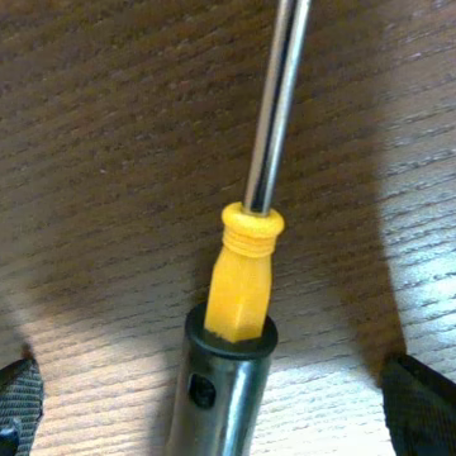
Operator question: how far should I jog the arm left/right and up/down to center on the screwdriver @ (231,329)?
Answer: Right by 0.3 centimeters, up by 2.2 centimeters.
